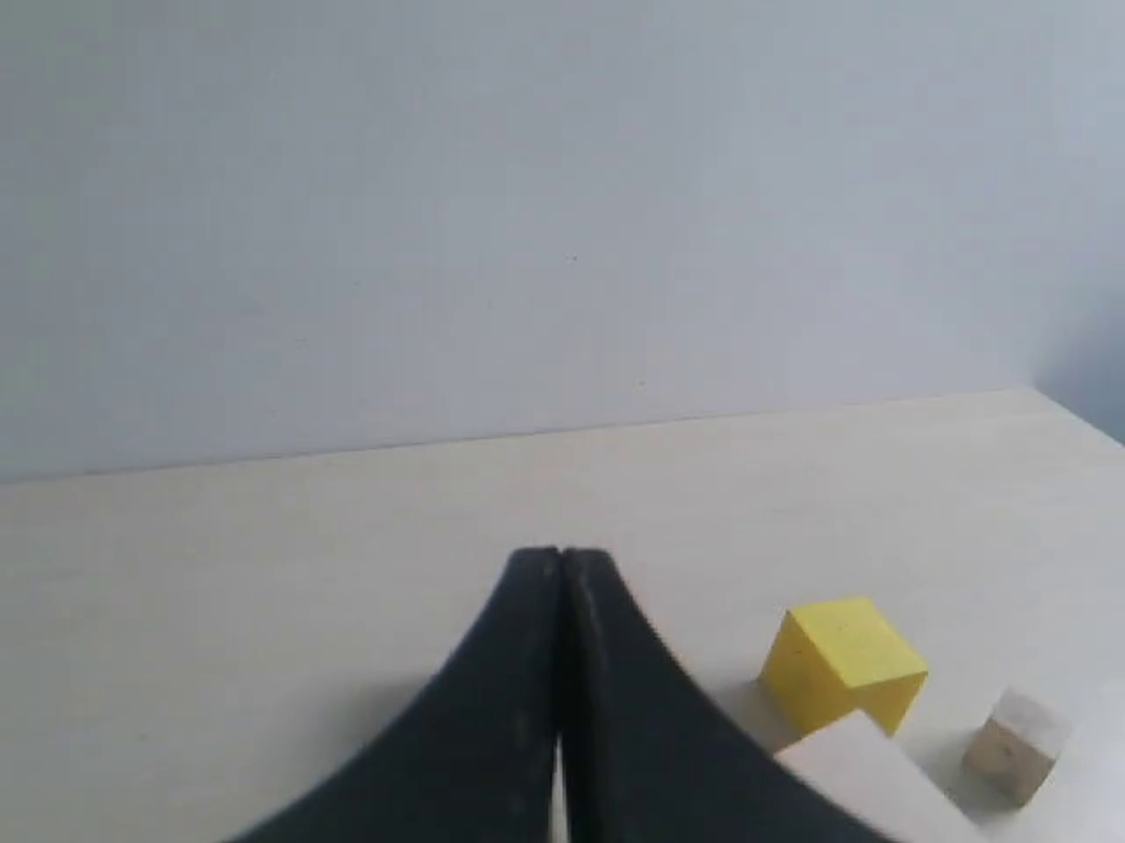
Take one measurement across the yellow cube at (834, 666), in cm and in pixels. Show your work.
True size ~ 9.1 cm
Opposite edges: (765, 668), (925, 665)
Size in pixels = sqrt((925 - 765)**2 + (668 - 665)**2) = 160 px
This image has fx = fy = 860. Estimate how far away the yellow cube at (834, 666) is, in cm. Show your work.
Depth = focal length * true size / size in pixels = 860 * 9.1 / 160 = 48.9 cm
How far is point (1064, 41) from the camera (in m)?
0.721
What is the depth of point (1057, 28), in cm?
71.0
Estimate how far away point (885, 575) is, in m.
0.664
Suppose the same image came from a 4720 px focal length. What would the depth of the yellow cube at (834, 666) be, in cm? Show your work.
Depth = focal length * true size / size in pixels = 4720 * 9.1 / 160 = 268.4 cm
